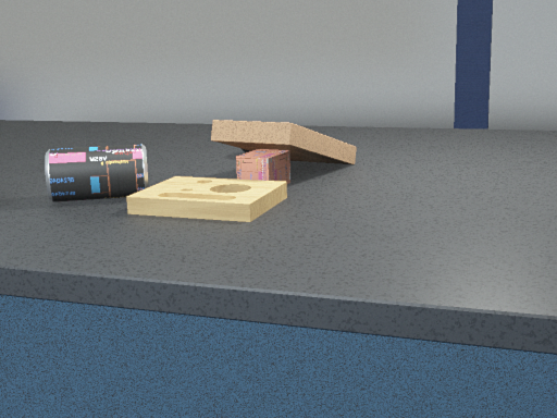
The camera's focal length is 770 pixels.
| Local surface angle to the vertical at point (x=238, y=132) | 16 degrees |
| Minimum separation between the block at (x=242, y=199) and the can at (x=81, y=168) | 1 centimeter |
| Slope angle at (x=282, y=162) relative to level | 90 degrees |
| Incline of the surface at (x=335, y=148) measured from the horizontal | 90 degrees |
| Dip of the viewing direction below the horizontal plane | 14 degrees |
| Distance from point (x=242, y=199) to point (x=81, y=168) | 22 centimeters |
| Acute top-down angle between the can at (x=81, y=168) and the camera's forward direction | 80 degrees |
